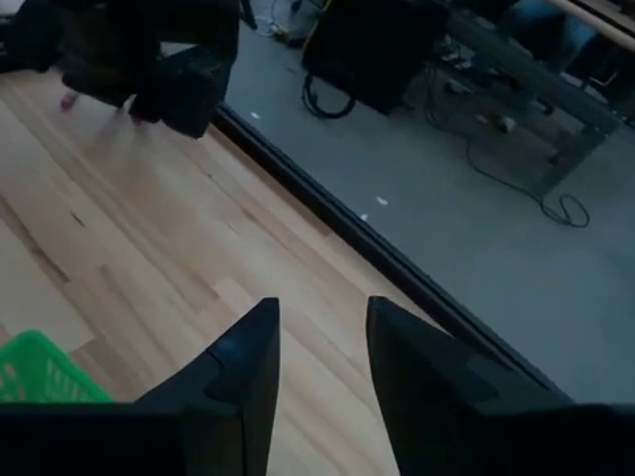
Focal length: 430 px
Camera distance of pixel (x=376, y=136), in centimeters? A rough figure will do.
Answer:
I'd say 223 cm.
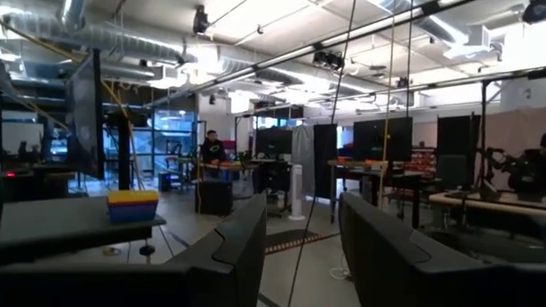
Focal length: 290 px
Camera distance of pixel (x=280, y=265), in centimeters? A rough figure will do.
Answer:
I'd say 283 cm.
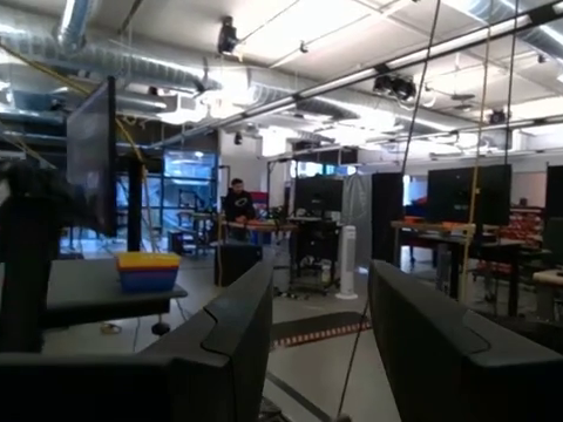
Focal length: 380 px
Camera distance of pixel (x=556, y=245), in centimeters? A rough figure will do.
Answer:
I'd say 286 cm.
